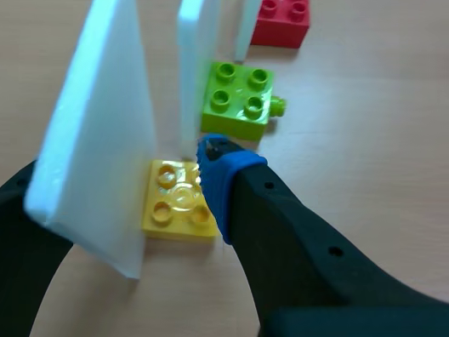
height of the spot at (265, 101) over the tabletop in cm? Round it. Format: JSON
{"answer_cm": 2}
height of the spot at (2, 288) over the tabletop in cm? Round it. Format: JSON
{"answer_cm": 9}
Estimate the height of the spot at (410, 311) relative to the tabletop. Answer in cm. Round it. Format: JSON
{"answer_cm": 12}
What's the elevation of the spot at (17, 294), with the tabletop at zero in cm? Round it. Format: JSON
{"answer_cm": 8}
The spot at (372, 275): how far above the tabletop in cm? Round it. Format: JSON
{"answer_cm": 11}
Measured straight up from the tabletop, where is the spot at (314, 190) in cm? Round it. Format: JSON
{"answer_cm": 0}
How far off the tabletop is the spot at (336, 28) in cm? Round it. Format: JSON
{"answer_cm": 0}
